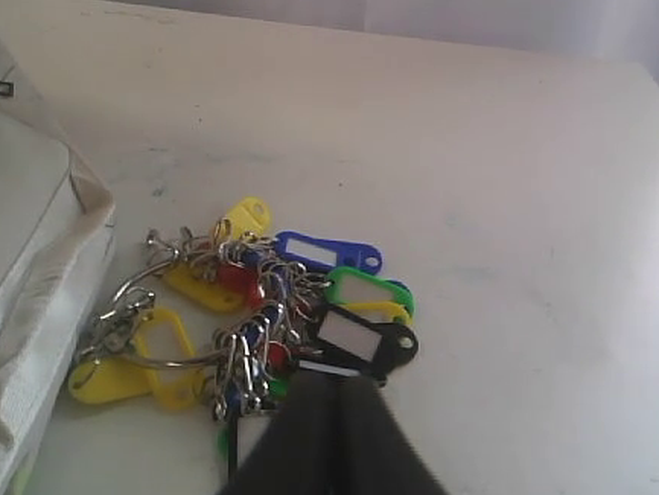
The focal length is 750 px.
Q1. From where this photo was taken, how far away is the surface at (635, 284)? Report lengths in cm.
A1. Its depth is about 42.4 centimeters.

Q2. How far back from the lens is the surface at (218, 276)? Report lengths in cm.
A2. That's 38.8 centimeters.

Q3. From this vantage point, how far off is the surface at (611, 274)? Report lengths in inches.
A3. The camera is 16.9 inches from the surface at (611, 274).

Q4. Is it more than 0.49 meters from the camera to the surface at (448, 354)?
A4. No

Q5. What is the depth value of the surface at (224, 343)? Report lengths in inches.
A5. Looks like 13.1 inches.

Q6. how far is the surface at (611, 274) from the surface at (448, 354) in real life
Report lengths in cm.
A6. ~12.6 centimeters

